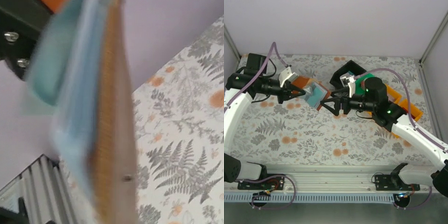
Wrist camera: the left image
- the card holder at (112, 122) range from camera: 8.0 centimeters.
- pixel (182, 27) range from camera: 73.3 centimeters.
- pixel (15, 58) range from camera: 18.9 centimeters.
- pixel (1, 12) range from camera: 15.9 centimeters.
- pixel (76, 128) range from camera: 7.7 centimeters.
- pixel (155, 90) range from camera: 67.1 centimeters.
